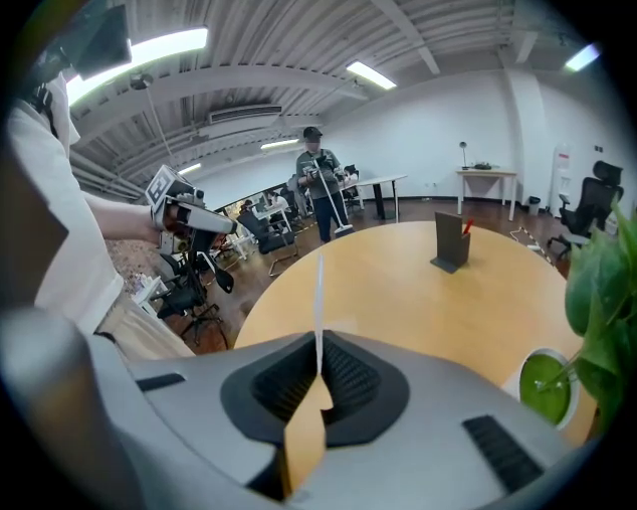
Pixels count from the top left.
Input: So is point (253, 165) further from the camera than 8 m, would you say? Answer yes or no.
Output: no
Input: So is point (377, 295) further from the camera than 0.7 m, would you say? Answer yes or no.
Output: no
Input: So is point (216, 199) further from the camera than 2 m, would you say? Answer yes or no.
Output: yes
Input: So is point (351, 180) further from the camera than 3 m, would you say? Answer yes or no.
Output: yes
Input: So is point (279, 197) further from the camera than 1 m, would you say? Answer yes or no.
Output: yes
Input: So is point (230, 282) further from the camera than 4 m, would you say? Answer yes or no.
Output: no
